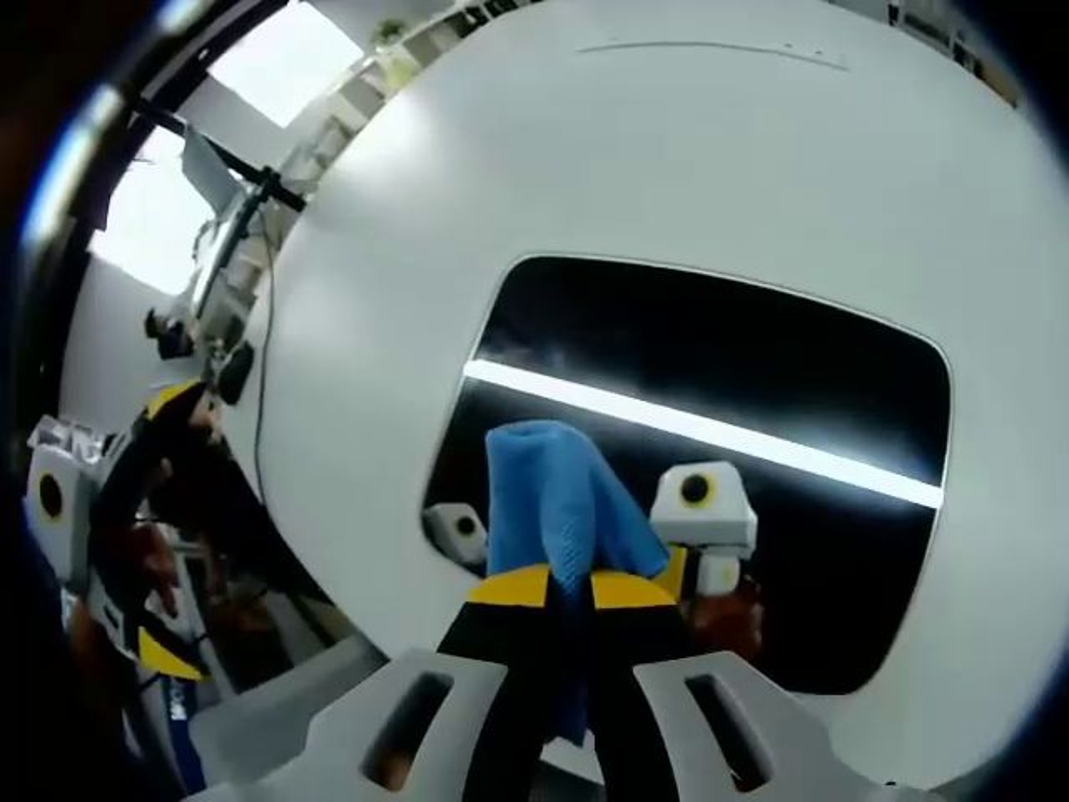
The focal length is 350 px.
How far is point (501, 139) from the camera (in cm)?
23.1
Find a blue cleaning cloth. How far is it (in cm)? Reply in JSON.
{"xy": [562, 510], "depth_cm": 11.2}
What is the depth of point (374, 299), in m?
0.235
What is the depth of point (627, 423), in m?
0.137
